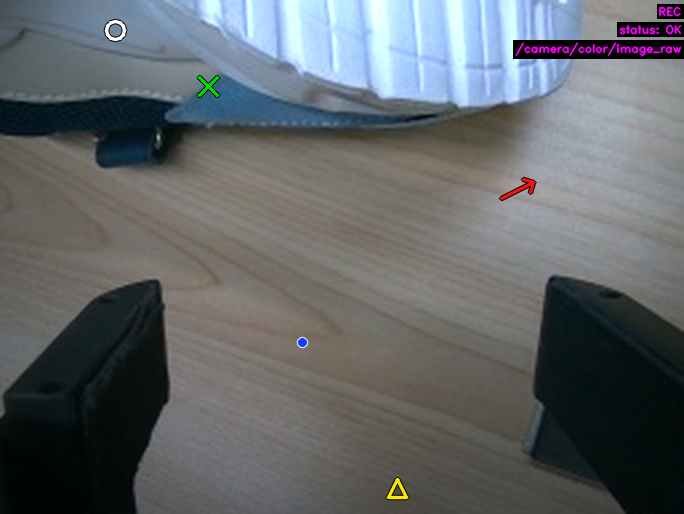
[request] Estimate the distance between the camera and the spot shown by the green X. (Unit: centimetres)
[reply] About 13.7 centimeters.
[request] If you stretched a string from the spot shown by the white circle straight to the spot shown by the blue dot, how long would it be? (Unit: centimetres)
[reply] About 9.6 centimeters.
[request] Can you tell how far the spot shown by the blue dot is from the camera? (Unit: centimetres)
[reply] About 17.1 centimeters.
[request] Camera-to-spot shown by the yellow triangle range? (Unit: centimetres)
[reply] About 16.1 centimeters.
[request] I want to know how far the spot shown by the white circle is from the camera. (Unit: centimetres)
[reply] About 11.7 centimeters.
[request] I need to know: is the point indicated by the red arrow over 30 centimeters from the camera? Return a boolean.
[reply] False
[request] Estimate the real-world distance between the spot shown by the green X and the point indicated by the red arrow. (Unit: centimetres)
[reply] About 9.8 centimeters.
